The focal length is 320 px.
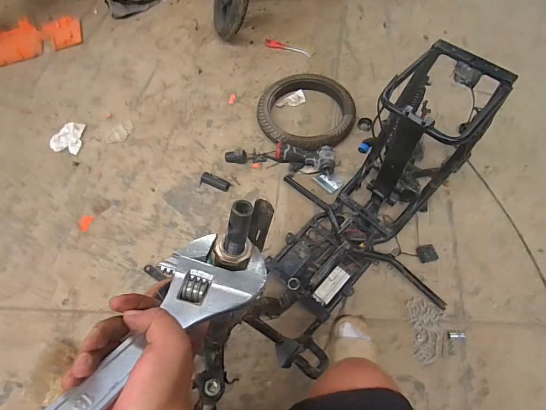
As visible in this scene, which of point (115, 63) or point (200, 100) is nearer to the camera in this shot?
point (200, 100)

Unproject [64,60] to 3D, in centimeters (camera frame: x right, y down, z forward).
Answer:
(-93.2, -65.6, 146.0)

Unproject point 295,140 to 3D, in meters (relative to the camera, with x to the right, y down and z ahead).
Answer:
(0.084, -0.231, 1.106)

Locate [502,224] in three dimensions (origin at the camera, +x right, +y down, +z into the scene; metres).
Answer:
(0.734, 0.059, 0.973)

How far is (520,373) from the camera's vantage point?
0.804 metres

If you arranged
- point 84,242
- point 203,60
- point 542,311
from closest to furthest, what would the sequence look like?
point 542,311, point 84,242, point 203,60

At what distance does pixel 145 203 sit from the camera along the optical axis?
110.0cm

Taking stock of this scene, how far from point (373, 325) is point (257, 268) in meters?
0.641

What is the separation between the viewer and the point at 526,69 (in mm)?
1240

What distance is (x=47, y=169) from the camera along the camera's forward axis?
1.180 meters

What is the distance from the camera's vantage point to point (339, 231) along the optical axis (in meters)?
0.901

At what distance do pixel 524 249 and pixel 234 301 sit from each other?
99.9cm

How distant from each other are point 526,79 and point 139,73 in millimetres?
1618

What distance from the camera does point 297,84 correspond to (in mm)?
1253

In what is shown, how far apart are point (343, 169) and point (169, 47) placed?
1009mm

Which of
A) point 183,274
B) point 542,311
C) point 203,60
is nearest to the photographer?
point 183,274

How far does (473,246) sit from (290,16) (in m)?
1.312

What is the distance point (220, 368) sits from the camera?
1.814 ft

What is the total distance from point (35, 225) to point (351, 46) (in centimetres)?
139.0

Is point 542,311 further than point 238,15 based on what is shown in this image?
No

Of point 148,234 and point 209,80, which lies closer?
point 148,234

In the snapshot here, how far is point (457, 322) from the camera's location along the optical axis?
2.822 feet

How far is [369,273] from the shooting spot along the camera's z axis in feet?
3.035
